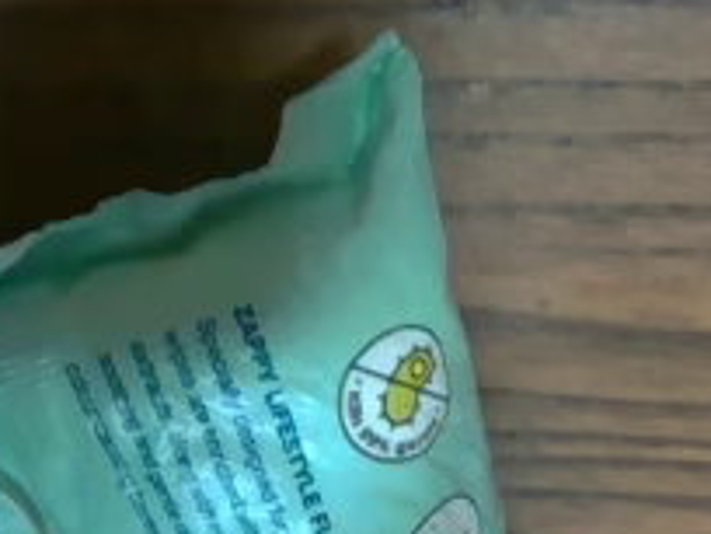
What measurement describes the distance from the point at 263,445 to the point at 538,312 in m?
0.04

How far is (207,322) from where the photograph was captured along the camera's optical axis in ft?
0.33

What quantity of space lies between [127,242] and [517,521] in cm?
6.8

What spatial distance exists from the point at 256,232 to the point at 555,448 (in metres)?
0.06

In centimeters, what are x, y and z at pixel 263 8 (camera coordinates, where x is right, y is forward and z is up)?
(-1.0, 12.1, 2.7)

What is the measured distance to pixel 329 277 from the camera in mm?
103

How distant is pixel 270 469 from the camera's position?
0.348 feet

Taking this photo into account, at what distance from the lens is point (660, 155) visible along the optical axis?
13.0 centimetres

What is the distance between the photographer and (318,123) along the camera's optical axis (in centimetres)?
10.6

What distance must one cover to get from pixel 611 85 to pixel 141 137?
0.170 ft

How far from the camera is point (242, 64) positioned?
0.12 m

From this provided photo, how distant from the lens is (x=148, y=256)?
3.99 inches

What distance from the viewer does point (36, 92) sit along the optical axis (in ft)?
0.40

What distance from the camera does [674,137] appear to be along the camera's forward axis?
0.13m

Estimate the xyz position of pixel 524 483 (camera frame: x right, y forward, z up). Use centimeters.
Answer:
(2.1, 14.2, -2.7)

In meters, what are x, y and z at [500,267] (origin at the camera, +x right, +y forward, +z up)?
(0.017, 0.133, 0.000)

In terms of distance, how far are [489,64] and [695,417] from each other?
0.168 feet
